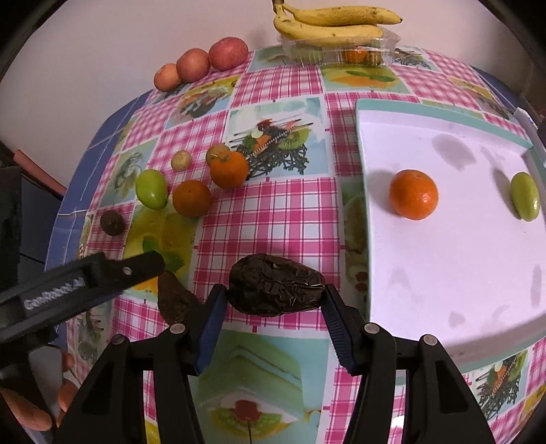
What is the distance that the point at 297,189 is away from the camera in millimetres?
176

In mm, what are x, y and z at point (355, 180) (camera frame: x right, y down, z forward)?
(71, -46, 164)

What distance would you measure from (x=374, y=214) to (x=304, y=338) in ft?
0.348

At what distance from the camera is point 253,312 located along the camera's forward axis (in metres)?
0.105

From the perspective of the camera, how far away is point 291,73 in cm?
24.2

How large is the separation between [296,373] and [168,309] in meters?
0.108

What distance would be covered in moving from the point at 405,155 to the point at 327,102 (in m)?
0.109

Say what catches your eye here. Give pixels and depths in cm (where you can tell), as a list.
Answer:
- white tray (444, 273): 11.7 cm
- green fruit (524, 200)
- clear plastic box (342, 51)
- dark wrinkled fruit (276, 288): 10.4 cm

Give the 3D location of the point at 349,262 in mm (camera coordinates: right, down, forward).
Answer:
(57, 20, 145)

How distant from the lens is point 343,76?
21.2cm

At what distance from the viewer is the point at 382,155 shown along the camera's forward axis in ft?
0.532

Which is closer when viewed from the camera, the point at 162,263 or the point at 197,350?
the point at 197,350

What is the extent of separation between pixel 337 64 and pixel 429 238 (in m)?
0.281

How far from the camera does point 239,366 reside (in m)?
0.137

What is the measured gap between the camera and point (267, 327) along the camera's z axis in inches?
5.66

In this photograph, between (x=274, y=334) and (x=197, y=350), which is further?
(x=274, y=334)

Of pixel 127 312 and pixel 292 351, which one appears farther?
pixel 127 312

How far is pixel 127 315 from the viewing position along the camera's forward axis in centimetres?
18.0
